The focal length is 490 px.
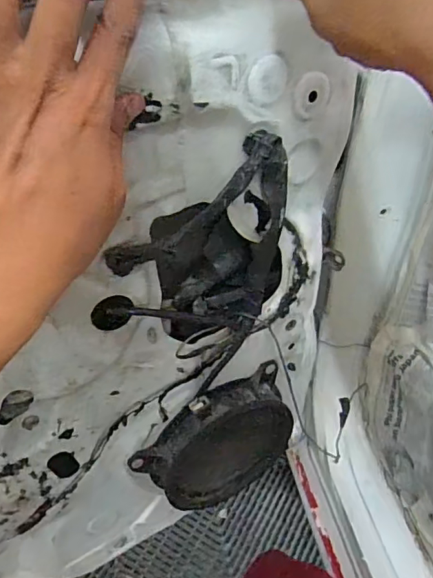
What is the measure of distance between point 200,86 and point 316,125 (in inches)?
4.26

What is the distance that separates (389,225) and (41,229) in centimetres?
45.4

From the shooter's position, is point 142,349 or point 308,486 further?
point 308,486

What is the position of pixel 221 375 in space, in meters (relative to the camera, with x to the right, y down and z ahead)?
(0.005, 0.086, 0.490)

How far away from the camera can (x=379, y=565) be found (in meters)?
0.61

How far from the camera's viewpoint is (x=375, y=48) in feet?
0.71

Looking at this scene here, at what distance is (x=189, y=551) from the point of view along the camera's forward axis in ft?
3.02

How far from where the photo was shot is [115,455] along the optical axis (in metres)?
0.50

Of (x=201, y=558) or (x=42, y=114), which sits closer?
(x=42, y=114)

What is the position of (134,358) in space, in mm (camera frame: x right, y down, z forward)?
(-73, 61, 436)

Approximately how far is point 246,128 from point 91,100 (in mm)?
153

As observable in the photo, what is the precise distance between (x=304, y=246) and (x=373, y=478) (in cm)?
40.2

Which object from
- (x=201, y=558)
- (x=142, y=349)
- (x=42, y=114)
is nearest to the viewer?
(x=42, y=114)

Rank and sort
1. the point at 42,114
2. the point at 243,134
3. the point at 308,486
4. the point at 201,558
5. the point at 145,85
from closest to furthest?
the point at 42,114, the point at 145,85, the point at 243,134, the point at 308,486, the point at 201,558

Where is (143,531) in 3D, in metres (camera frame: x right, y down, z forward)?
(-0.089, 0.298, 0.609)

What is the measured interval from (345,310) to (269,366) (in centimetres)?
18.6

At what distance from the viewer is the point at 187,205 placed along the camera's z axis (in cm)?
37.3

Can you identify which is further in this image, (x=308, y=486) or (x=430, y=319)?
(x=308, y=486)

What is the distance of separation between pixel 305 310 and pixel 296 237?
88 mm

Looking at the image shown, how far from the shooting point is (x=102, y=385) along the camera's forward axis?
443 millimetres

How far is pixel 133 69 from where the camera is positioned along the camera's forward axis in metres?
0.29

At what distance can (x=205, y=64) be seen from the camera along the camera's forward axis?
0.31 meters

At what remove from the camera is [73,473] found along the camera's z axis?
1.603 ft
